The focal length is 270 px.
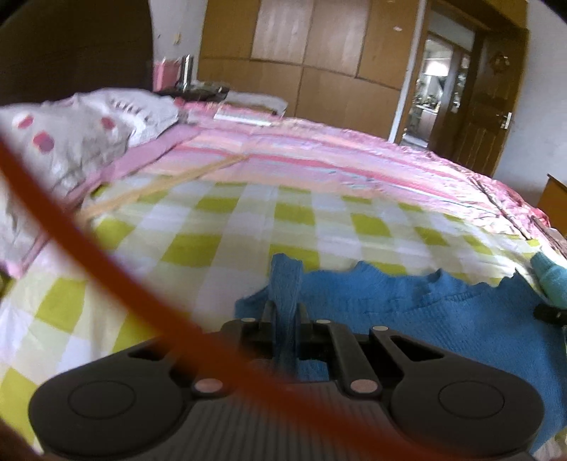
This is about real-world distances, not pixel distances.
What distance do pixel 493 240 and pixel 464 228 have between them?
0.094m

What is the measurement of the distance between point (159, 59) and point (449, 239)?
137.2cm

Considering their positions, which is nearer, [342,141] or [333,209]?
[333,209]

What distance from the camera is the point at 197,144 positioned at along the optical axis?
60.0 centimetres

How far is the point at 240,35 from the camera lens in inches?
60.31

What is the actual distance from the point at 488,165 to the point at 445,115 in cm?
167.9

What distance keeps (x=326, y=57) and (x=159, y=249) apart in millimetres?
2047

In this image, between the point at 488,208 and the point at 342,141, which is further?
the point at 342,141

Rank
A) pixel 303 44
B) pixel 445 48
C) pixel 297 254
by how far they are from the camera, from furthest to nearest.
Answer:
pixel 445 48
pixel 303 44
pixel 297 254

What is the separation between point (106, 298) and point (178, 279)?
0.232ft

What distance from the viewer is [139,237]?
0.268 metres

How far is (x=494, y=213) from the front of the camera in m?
0.591

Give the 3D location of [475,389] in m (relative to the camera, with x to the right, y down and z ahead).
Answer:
(0.050, 0.037, 0.049)

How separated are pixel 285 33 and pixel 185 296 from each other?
2.106 m

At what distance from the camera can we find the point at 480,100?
1.904 meters

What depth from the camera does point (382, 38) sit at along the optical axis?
148.8 centimetres

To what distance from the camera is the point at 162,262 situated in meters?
0.243

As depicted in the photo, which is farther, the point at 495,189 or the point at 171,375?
the point at 495,189

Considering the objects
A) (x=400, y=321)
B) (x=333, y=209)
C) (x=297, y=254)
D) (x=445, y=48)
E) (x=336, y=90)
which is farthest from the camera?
(x=445, y=48)

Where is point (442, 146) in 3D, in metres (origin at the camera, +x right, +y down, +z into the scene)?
(2.113, -1.352, 2.917)

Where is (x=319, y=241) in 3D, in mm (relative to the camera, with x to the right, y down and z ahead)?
(41, -7, 319)

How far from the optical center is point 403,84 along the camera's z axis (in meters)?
1.718

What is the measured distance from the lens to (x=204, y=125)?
0.735 metres
